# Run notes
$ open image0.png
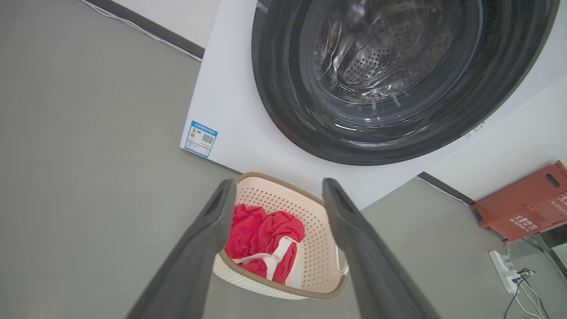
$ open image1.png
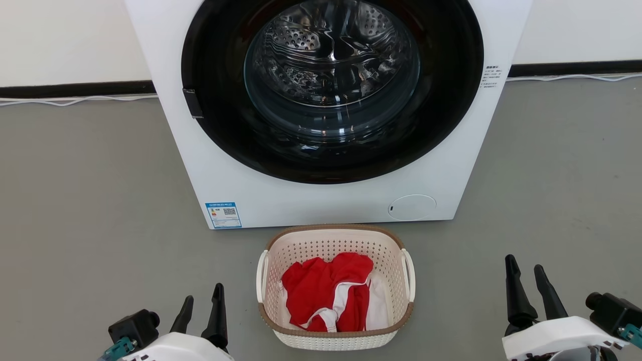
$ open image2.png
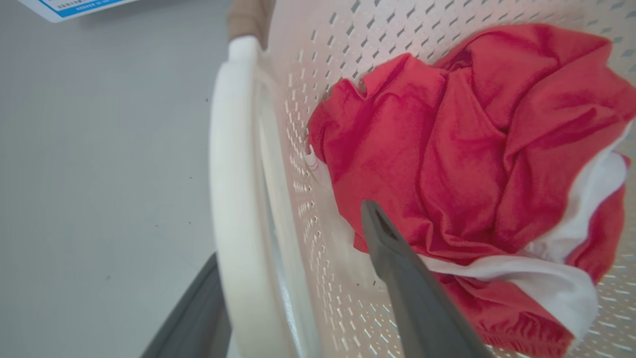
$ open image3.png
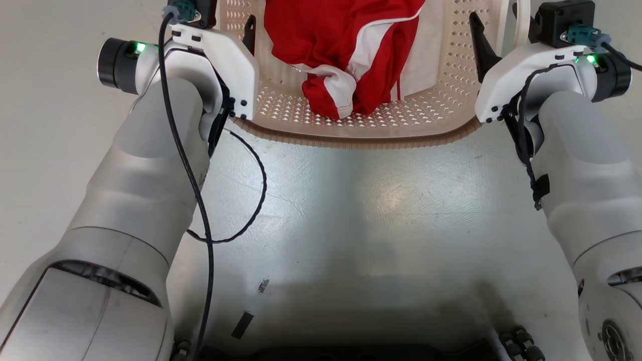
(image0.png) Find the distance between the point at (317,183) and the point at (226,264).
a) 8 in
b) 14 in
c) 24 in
b
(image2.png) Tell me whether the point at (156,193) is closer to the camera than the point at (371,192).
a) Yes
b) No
b
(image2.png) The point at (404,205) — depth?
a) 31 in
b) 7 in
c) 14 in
b
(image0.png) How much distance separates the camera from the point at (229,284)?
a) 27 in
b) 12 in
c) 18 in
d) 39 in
c
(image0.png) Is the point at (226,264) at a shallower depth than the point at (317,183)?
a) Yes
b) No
a
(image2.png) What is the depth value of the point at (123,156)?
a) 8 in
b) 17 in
a
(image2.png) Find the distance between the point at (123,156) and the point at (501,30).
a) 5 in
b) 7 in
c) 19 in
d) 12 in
d
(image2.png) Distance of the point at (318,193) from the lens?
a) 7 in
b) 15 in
a
